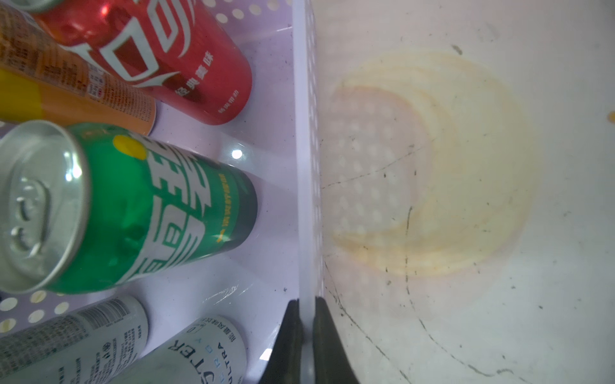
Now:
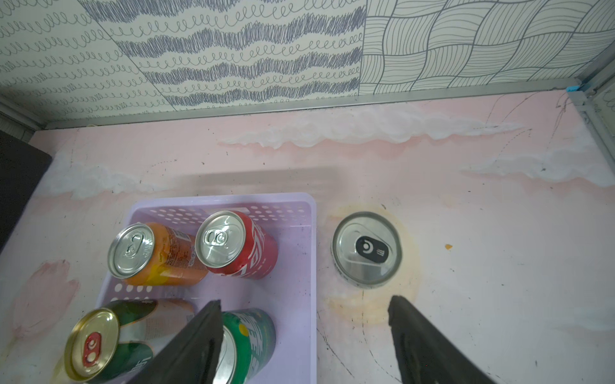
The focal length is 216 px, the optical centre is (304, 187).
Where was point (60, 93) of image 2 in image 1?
out of view
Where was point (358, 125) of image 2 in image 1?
out of view
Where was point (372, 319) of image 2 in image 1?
[425, 268]
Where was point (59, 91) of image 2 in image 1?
out of view
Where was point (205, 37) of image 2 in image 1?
out of view
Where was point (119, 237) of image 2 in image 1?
out of view
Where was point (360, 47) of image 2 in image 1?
out of view
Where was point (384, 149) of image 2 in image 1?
out of view
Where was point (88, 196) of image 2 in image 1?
out of view
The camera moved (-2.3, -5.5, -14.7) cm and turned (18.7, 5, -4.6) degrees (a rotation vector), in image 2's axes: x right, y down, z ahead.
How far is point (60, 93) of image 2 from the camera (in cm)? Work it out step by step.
Same point in image 1: out of view, so can't triangulate
Estimated depth ≈ 47.3 cm
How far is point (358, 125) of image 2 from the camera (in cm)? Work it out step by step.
Same point in image 1: out of view, so can't triangulate
Estimated depth ≈ 39.1 cm
